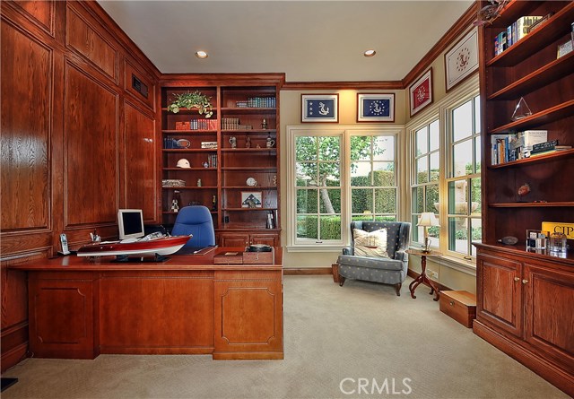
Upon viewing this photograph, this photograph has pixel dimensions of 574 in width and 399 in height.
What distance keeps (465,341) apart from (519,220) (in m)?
1.18

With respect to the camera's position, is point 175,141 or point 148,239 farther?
point 175,141

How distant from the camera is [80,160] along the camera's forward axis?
2668 millimetres

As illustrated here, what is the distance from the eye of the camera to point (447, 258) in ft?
11.1

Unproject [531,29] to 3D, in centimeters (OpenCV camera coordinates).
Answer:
(190, -132, 211)

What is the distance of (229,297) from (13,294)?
1.61 m

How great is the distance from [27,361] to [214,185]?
308 centimetres

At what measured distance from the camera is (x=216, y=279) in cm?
205

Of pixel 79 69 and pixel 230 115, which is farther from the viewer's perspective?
pixel 230 115

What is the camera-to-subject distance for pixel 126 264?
2.08m

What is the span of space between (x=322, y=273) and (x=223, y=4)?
3929mm

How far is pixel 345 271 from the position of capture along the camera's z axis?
3799 millimetres

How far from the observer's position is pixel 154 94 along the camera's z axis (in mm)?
4277

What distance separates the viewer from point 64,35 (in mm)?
2477

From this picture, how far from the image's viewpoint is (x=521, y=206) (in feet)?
7.50

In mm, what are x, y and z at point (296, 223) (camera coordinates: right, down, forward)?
(164, 421, 4719)

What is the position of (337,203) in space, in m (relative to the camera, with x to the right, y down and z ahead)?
(0.88, 0.06, 4.73)

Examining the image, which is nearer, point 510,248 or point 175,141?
point 510,248

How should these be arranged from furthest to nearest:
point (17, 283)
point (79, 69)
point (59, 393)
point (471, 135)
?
point (471, 135) > point (79, 69) > point (17, 283) > point (59, 393)

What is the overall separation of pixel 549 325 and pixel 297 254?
10.7 ft

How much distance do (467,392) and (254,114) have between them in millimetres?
4381

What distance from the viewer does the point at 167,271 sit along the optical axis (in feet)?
6.88

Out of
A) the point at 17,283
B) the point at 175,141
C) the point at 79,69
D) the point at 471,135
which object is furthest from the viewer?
the point at 175,141
